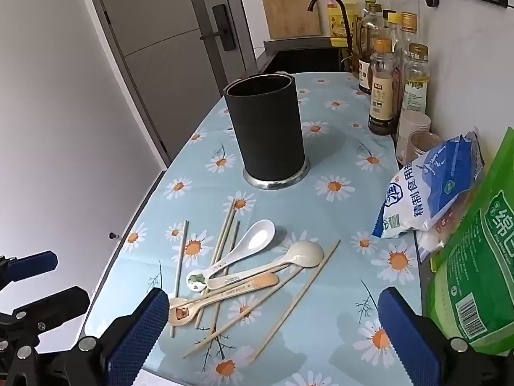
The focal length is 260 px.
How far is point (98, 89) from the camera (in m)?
1.221
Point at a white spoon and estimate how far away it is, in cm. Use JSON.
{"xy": [258, 237], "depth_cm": 35.2}
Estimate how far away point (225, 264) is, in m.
0.341
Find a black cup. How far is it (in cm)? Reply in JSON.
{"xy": [263, 105], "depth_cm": 32.3}
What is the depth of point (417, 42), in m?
0.335
